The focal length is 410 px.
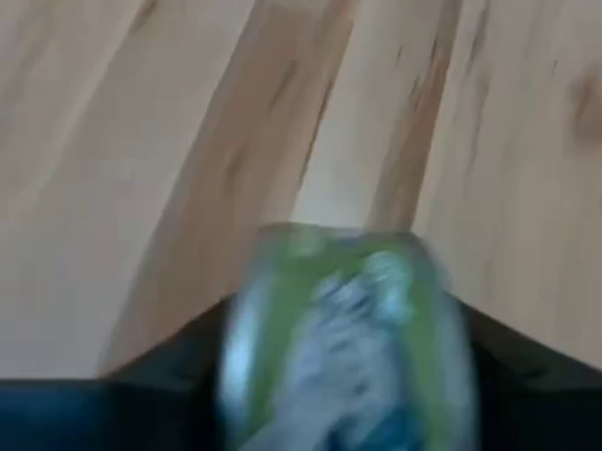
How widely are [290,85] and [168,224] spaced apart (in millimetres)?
73

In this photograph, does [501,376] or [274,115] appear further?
[274,115]

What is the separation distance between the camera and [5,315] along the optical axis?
130mm

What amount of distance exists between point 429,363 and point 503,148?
0.384 feet

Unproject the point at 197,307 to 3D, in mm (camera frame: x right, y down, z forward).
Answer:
(-35, 28, 136)

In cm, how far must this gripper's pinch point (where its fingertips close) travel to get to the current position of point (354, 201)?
5.2

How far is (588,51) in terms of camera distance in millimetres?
182

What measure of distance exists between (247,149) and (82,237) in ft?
0.217

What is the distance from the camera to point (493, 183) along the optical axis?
0.521ft

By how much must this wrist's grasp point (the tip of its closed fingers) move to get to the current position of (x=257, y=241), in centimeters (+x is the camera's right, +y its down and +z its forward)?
(-2.5, -1.4, 3.5)

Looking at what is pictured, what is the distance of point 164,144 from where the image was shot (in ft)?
0.499

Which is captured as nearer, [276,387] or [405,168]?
[276,387]

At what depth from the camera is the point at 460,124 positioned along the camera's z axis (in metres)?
0.165

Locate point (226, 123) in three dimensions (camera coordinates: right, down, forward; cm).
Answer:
(-2.9, -3.9, 15.7)

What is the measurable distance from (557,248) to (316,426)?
0.415 ft

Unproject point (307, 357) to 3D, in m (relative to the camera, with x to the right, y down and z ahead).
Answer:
(0.001, 0.025, 0.077)

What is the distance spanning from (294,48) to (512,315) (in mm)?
134

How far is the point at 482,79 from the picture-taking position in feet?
0.567

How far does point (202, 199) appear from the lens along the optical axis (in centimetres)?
14.7

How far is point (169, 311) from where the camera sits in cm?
13.5

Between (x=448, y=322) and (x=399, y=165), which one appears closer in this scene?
(x=448, y=322)

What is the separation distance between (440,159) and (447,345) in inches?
3.87

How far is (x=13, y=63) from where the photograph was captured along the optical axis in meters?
0.157

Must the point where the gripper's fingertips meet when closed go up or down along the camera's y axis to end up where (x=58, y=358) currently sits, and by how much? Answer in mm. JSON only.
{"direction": "down", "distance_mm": 23}

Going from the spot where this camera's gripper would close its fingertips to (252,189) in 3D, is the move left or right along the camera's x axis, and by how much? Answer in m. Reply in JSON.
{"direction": "left", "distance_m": 0.028}
